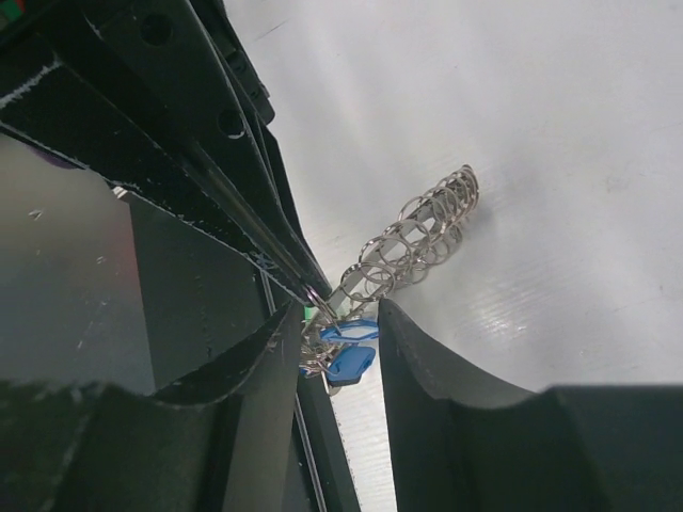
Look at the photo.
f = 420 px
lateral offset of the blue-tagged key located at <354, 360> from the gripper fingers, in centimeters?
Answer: Right: 0.7 cm
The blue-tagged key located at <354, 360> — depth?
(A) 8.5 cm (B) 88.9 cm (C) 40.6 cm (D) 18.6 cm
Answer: D
